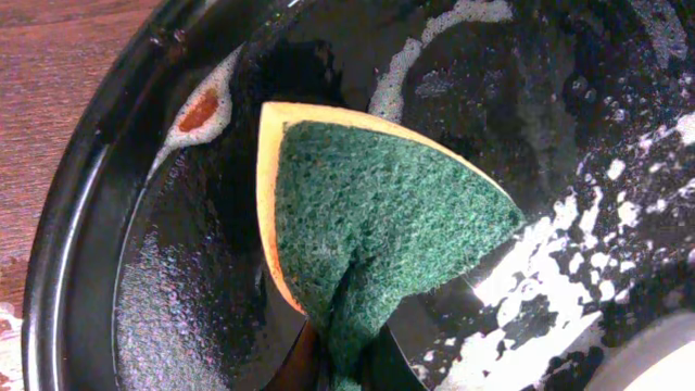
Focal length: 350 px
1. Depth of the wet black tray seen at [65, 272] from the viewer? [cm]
About 10.6 cm from the camera.
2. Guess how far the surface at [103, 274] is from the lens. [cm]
Looks like 11.4 cm.
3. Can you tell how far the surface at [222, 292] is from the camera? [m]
Somewhere near 0.122 m.
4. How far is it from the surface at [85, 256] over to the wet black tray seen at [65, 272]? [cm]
0.6 cm or so.
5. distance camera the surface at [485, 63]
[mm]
Close to 119 mm.
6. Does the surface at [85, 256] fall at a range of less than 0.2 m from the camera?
yep
